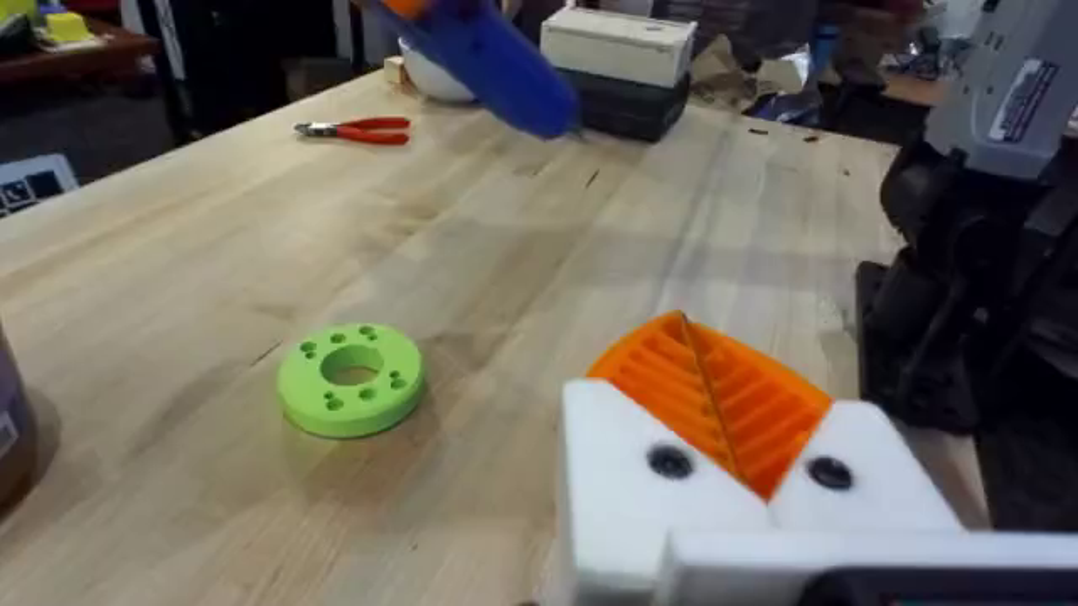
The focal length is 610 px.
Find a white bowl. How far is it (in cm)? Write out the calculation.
Pixel: (428, 81)
Opposite edges: (402, 58), (462, 102)
Size in pixels = √((462 - 402)² + (102 - 58)²) = 74 px
Actual size ≈ 9.5 cm
Distance = focal length × actual size / size in pixels = 610 × 9.5 / 74 = 78.3 cm
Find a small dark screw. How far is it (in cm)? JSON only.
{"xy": [829, 470], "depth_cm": 11.3}
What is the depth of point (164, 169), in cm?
62.9
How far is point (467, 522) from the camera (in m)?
0.321
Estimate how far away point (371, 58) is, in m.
2.753
